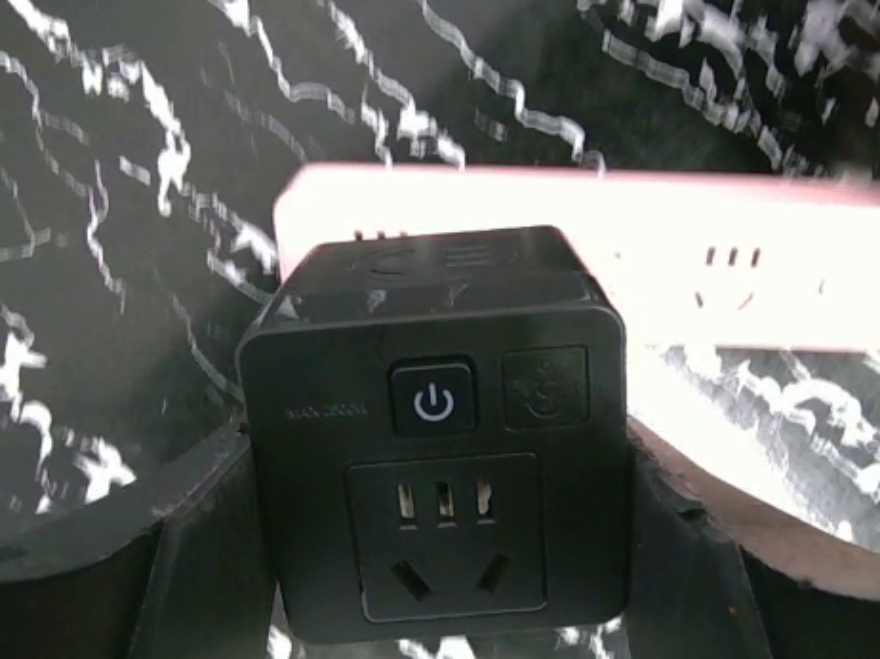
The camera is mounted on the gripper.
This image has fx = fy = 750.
Prompt: Would the pale pink power strip lead if the pale pink power strip and the black cube-shaped plug adapter got reeled in toward the camera together?
Response: no

Prompt: If this scene were split into depth-ordered layers for compositing, would the layer for the pale pink power strip sit above the layer for the black cube-shaped plug adapter?
Response: no

Prompt: Suppose a detector swapped the horizontal pixel positions of the pale pink power strip and the black cube-shaped plug adapter, with x growing rightward. Would the x-value it gives the pale pink power strip be too large or too small?
Response: too small

Prompt: If a robot sorting these two by position mixed up its rule and ordered them right-to-left instead of left-to-right, which comes first, the pale pink power strip or the black cube-shaped plug adapter?
Response: the pale pink power strip

Prompt: Sorting the black cube-shaped plug adapter and the pale pink power strip by pixel row counted from the top, smallest first, which ends up first in the list: the black cube-shaped plug adapter or the pale pink power strip?
Response: the pale pink power strip

